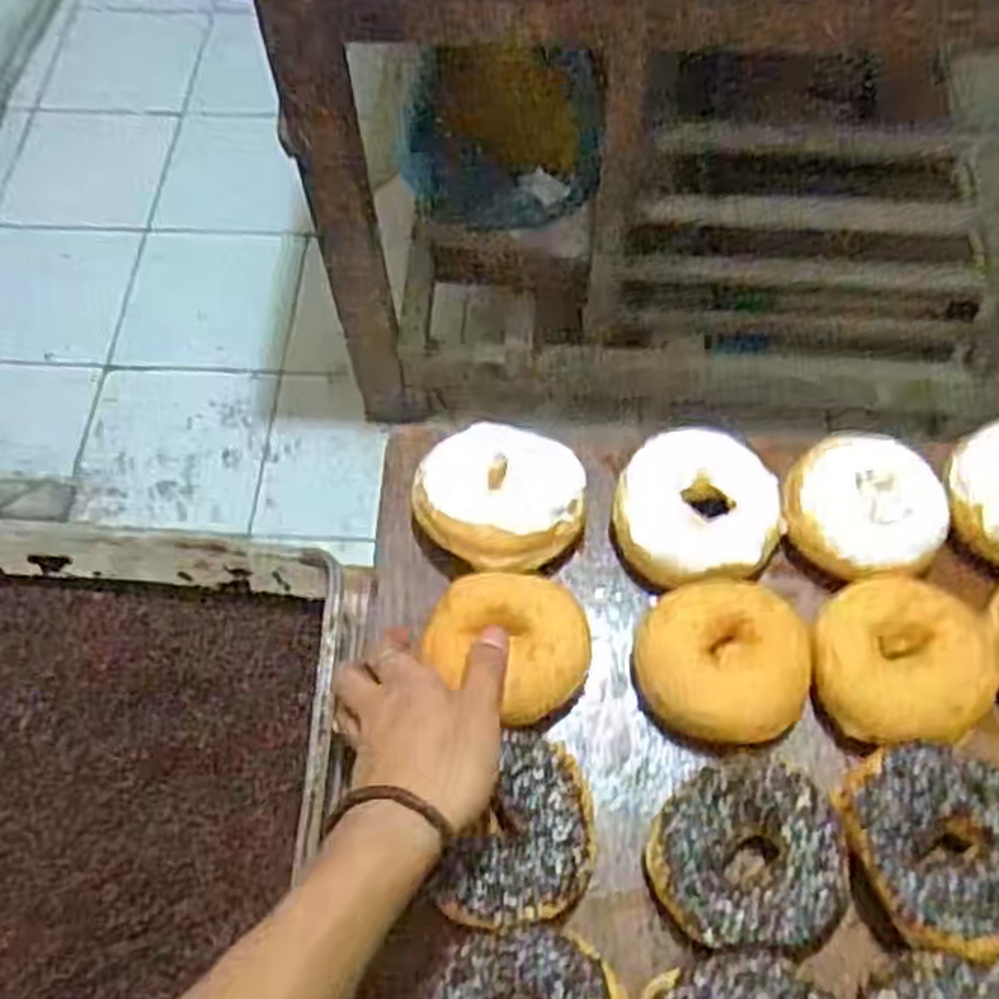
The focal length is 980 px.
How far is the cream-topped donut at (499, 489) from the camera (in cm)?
60.4
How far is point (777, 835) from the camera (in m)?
0.483
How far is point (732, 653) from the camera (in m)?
0.531
